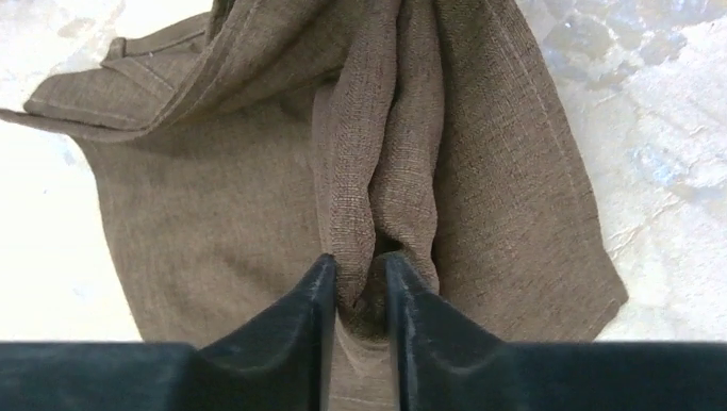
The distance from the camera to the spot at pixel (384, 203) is 6.0 in.
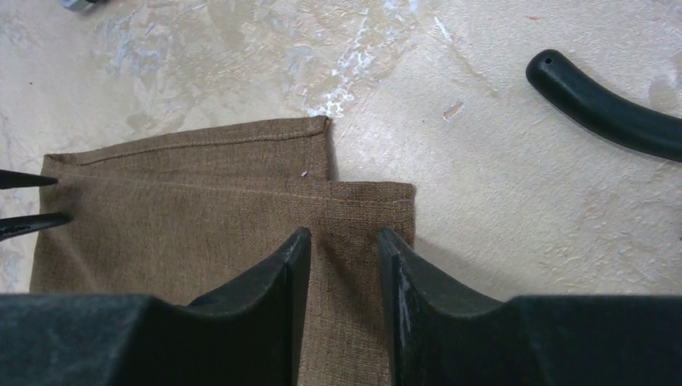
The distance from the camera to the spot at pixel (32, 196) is 10.7 in.
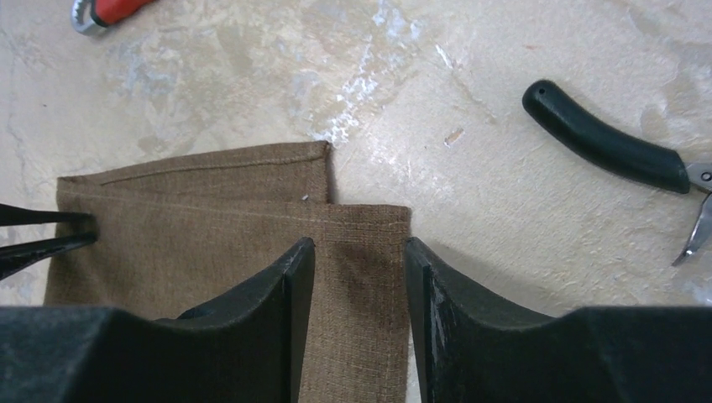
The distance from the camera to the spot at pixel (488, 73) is 5.8 in.
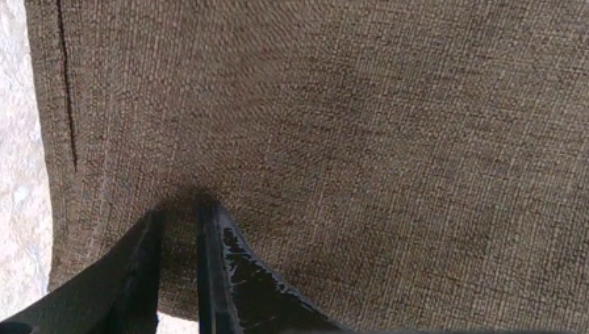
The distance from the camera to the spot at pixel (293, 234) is 6.0 in.
